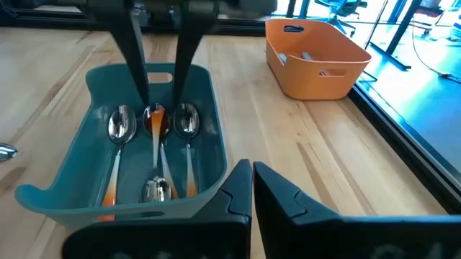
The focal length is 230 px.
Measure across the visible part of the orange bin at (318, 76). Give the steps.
Actual size ~ 18.2 cm
Edges: (267, 59), (370, 59)
Size in the image = 370 - 267 = 103 px
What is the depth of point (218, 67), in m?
0.476
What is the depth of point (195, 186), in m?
0.253
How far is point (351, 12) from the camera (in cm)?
297.8
